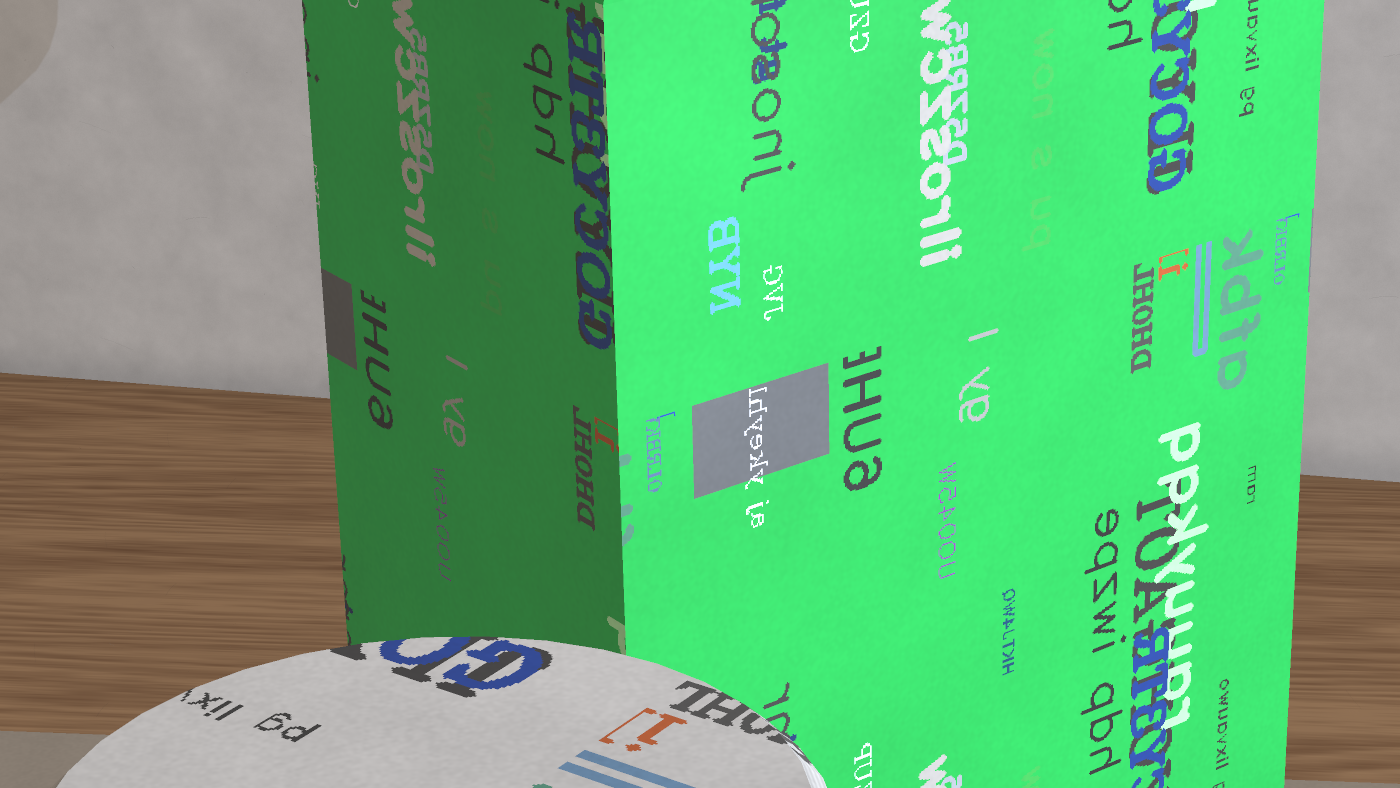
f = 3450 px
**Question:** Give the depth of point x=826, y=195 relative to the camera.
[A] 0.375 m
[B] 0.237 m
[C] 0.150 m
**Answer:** [A]

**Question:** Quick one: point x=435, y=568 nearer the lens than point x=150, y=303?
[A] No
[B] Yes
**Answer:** [B]

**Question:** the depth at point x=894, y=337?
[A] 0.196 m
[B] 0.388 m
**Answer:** [B]

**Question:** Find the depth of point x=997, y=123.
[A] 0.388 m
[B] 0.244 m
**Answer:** [A]

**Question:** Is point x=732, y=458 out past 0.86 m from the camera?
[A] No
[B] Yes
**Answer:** [A]

